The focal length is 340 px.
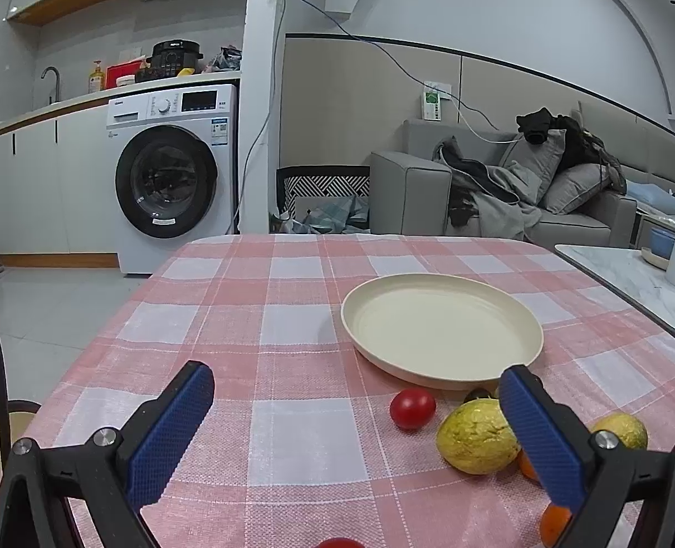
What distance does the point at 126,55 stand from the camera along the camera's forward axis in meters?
1.495

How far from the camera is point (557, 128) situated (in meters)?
1.327

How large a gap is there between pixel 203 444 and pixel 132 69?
201.3 centimetres

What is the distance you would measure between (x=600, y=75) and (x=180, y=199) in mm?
2928

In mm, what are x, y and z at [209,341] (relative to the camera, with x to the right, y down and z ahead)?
(-121, 64, 304)

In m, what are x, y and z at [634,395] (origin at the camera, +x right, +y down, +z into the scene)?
(0.276, 0.118, 0.214)

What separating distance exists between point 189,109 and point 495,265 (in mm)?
1259

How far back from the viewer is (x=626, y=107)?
1.758 meters

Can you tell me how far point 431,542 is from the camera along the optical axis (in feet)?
0.444

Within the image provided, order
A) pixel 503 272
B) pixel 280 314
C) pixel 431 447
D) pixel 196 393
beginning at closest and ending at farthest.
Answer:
pixel 196 393
pixel 431 447
pixel 280 314
pixel 503 272

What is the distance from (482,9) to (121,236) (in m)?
2.442

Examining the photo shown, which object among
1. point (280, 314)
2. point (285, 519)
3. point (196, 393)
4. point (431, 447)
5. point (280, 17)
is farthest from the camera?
point (280, 17)

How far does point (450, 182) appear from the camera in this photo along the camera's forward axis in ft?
3.922

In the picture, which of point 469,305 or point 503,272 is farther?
point 503,272

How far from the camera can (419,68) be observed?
1679 millimetres

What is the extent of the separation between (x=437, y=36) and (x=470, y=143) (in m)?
0.715

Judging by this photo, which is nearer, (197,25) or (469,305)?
(469,305)

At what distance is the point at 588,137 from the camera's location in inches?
53.50

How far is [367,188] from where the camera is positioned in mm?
1932

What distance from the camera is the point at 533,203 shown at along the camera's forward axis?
1329 millimetres

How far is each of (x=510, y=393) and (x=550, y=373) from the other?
0.728 ft

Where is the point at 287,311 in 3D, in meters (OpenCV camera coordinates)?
(-0.054, 0.040, 0.366)

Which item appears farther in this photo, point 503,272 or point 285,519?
point 503,272
